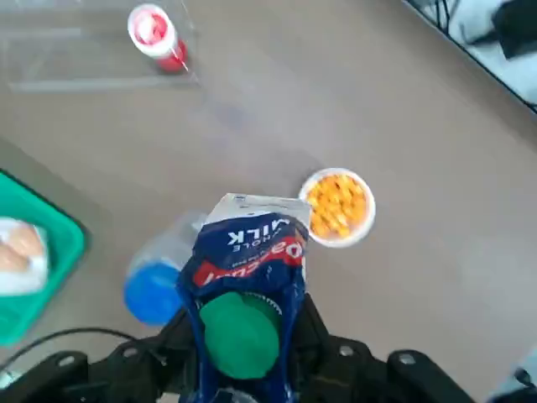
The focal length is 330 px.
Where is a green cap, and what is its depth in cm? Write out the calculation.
Position in the image: (241, 337)
Endpoints: (205, 335), (278, 335)
Apparent size = 278 - 205 = 73 px
Actual size: about 2.5 cm
Depth = focal length * actual size / apparent size = 330 * 2.5 / 73 = 11.3 cm
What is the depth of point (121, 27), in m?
0.510
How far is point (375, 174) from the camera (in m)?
0.557
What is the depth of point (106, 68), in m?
0.519
